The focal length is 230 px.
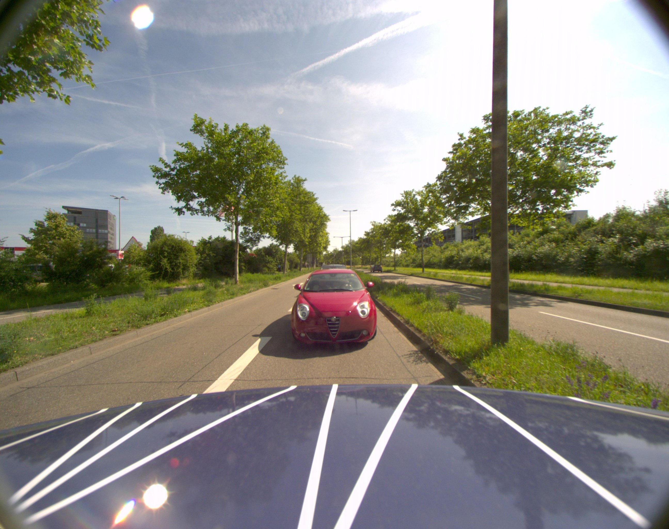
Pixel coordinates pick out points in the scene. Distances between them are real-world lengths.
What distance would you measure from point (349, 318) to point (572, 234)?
1417 inches

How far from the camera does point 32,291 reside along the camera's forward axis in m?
10.9

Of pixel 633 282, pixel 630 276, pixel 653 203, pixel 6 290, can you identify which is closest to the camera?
pixel 6 290

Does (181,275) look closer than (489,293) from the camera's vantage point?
No

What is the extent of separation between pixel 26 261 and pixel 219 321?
437 inches

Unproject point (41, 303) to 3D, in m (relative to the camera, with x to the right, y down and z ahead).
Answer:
(-12.76, 1.57, 10.17)

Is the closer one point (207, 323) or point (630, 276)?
point (207, 323)

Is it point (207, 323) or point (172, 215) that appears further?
point (172, 215)

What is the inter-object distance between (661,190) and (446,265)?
1115 inches

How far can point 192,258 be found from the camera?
19564 mm

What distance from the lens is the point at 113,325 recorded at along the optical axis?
6.18m

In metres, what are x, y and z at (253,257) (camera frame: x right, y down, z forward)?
(-13.35, -1.51, 37.97)

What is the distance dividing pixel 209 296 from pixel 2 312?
7167mm

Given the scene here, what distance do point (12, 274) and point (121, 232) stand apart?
109 feet

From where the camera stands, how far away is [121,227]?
36.2 meters

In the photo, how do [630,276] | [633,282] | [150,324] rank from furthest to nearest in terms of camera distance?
[630,276], [633,282], [150,324]

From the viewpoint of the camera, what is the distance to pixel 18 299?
10.2 metres

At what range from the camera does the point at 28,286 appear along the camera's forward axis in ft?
35.3

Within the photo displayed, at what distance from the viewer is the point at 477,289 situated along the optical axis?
15034mm

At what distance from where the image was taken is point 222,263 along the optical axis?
28.3 meters

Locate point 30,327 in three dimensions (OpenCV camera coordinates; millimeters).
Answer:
(-7876, 1556, 6052)

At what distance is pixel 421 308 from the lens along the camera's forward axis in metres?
7.07

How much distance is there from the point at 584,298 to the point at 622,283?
32.1 feet
